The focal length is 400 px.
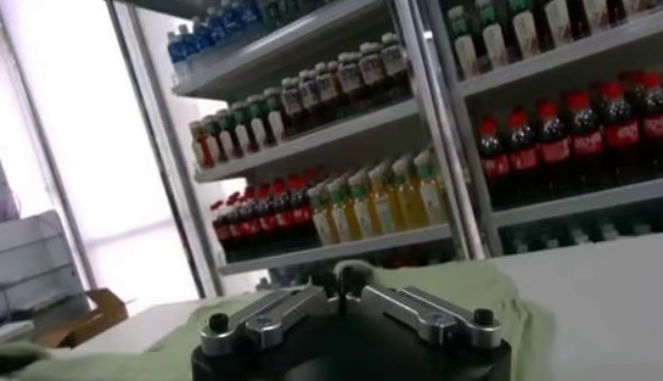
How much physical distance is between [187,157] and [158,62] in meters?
0.572

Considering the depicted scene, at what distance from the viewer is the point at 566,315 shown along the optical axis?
391 mm

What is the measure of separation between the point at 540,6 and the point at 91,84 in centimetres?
266.1

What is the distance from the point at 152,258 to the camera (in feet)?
8.755

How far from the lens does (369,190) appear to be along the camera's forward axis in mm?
1252

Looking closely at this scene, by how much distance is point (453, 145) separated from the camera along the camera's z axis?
39.02 inches

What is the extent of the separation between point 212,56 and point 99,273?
2.250 meters

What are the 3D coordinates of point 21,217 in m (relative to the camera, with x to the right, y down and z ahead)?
(-2.424, 0.209, 3.105)

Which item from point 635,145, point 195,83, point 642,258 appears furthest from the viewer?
point 195,83

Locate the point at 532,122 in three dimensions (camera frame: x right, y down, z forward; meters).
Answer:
(0.558, -0.189, 1.121)

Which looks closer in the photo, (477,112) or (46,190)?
(477,112)

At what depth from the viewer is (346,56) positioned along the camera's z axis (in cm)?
121.3

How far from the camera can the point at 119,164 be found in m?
2.644

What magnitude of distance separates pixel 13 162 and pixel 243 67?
9.000 ft

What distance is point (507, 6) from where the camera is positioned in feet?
3.371

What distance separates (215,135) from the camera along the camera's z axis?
147.9cm

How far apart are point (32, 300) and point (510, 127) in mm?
3336

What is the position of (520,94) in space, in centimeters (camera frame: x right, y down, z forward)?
(60.1, -30.6, 128.4)

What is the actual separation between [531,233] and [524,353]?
38.98 inches

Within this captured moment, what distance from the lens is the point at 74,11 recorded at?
2568 millimetres

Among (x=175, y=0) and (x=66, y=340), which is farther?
(x=66, y=340)

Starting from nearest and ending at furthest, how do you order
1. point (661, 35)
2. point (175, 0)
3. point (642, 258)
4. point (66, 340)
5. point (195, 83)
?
1. point (642, 258)
2. point (661, 35)
3. point (195, 83)
4. point (175, 0)
5. point (66, 340)

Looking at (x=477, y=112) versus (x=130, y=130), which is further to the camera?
(x=130, y=130)
